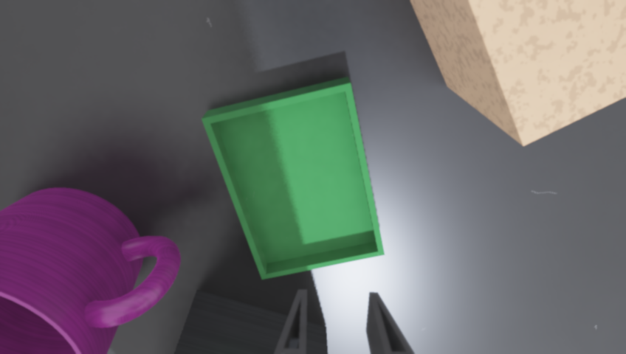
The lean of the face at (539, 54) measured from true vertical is 90 degrees.
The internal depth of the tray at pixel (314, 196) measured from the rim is 9 millimeters.
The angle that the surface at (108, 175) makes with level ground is 0 degrees.
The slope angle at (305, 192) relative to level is 0 degrees.
